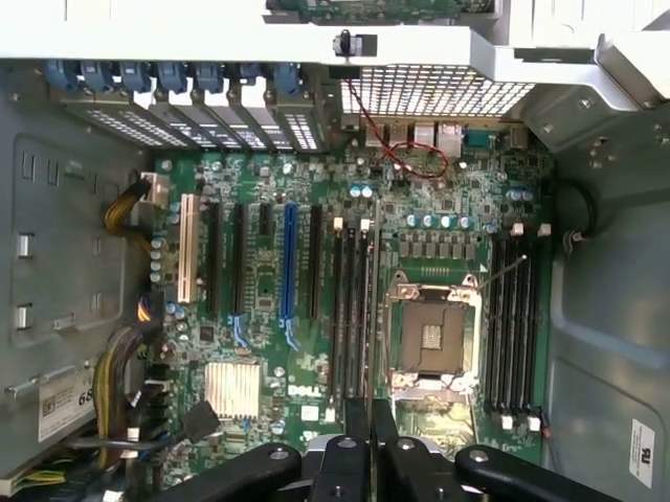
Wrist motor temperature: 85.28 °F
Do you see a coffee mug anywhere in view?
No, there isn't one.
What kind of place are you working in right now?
I'm working inside an open metal computer case.
Estimate the distance between the camera and the surface at (249,38).
18.1 cm.
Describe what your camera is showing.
A black gripper reaches over a green circuit board with a socket, slots and cables, mounted in an open grey metal case.
which is deeper the point at (314,209) or the surface at (601,391)
The point at (314,209).
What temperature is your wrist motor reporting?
My wrist motor is reporting 85.28 °F.
